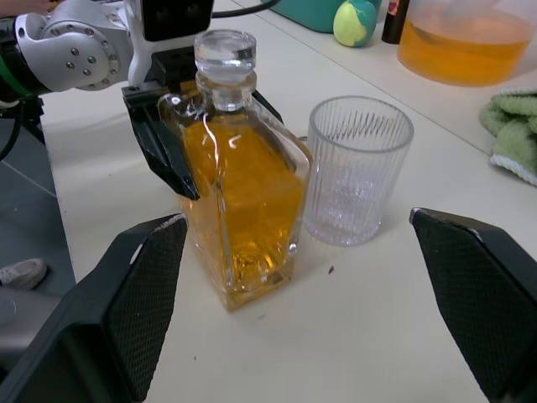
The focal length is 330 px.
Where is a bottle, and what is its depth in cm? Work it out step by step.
Location: (248, 165)
Opposite edges: (193, 178), (305, 146)
Size in pixels = √((305 - 193)² + (178 - 146)²) = 116 px
Physical size ≈ 5.9 cm
Depth = focal length · physical size / size in pixels = 330 · 5.9 / 116 = 16.8 cm
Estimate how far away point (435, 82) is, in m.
0.46
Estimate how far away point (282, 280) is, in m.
0.23
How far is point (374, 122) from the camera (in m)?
0.23
